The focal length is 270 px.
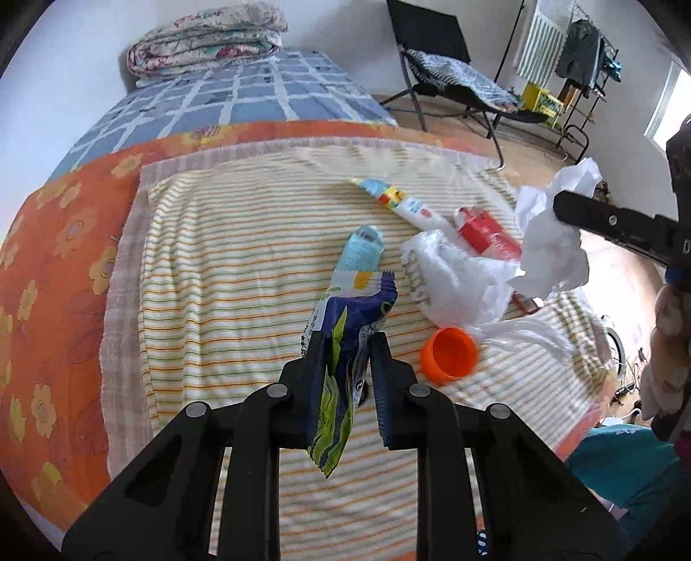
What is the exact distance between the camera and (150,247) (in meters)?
0.220

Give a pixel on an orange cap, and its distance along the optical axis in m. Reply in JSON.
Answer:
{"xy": [449, 351], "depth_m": 0.208}

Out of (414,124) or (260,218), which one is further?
(414,124)

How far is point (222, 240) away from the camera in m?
0.246

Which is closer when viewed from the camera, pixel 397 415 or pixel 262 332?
pixel 397 415

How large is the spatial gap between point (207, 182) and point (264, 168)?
7.7 centimetres

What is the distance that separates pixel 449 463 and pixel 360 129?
0.520m

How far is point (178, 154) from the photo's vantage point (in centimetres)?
34.3

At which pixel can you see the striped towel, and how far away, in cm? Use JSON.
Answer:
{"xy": [224, 275], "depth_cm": 22.4}

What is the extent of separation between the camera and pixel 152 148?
13.85 inches

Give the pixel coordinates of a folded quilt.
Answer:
[206,44]

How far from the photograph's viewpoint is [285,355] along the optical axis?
0.196m

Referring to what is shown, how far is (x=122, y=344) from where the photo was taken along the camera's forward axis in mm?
170

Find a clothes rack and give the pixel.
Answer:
(583, 61)

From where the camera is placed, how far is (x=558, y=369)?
0.746 ft

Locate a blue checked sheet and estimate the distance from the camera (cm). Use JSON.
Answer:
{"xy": [241, 91], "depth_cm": 59.9}

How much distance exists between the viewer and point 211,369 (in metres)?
0.177

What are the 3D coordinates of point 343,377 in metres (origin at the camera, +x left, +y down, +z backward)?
(0.001, 0.047, -0.113)

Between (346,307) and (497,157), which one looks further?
(497,157)

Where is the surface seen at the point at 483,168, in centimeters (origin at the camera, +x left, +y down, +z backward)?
(-26.9, -20.4, -44.4)

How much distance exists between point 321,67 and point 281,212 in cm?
96.5

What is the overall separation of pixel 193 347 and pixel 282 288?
0.305 ft

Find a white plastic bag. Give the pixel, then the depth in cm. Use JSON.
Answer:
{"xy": [453, 275], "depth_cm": 21.3}
